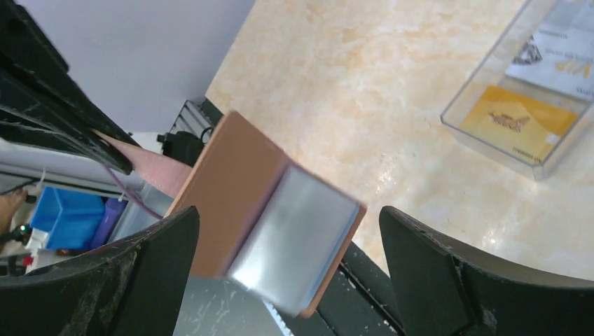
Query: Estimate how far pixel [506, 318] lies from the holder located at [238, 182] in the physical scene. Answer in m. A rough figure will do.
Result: About 0.16 metres.
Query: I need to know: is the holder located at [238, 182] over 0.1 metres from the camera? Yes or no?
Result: Yes.
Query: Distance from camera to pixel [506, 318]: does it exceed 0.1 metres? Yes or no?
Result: No.
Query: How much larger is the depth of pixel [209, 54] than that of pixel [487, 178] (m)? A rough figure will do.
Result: About 0.45 metres.
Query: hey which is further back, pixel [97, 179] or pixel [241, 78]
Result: Pixel [97, 179].
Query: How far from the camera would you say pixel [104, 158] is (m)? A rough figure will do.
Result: About 0.17 metres.
